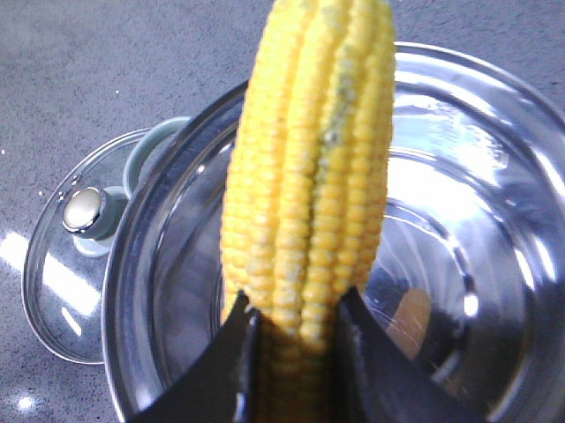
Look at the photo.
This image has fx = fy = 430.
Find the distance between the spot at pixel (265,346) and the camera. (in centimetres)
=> It's roughly 9.6 centimetres from the lens.
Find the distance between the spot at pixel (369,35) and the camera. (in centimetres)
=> It's roughly 9.5 centimetres from the lens.
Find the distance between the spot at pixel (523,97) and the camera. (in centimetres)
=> It's roughly 19.4 centimetres from the lens.
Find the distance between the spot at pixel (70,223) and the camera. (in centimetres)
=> It's roughly 36.4 centimetres from the lens.
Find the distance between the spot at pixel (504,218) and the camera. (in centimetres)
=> It's roughly 22.3 centimetres from the lens.
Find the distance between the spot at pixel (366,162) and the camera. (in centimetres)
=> It's roughly 9.4 centimetres from the lens.
